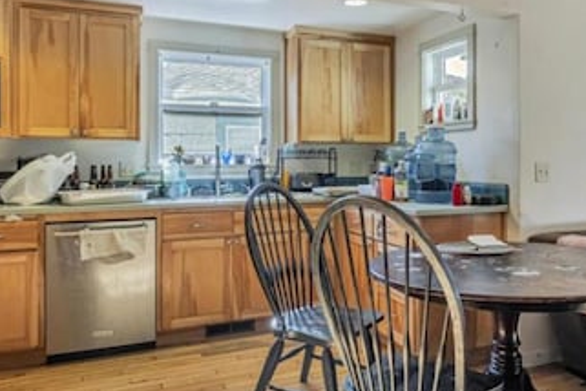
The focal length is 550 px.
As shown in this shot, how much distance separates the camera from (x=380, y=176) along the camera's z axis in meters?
3.94

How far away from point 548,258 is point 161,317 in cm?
241

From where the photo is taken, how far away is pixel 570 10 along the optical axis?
3041 millimetres

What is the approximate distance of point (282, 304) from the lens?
2.64m

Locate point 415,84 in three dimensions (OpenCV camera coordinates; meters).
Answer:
(0.98, -0.89, 4.24)

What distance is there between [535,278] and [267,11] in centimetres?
283

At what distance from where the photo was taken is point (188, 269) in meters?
3.69

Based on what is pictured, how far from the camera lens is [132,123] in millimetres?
4002

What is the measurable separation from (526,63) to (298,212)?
1.61 meters

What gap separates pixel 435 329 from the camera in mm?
3008

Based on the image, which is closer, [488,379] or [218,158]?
[488,379]

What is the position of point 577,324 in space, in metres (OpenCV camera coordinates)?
(1.51, 0.68, 2.79)

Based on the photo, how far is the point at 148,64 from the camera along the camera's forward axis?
436 centimetres

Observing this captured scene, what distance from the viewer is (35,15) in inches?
146

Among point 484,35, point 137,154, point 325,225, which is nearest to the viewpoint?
point 325,225

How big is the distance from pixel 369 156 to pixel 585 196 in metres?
2.07

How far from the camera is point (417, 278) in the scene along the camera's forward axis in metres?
1.88

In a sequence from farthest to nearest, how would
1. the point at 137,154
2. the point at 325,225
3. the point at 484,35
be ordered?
the point at 137,154
the point at 484,35
the point at 325,225

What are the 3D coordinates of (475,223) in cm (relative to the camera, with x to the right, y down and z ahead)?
(107, 16, 312)

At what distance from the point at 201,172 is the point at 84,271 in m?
1.33

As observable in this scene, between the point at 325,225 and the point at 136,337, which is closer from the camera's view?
the point at 325,225

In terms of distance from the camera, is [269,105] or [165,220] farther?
[269,105]

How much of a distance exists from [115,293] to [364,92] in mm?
2395
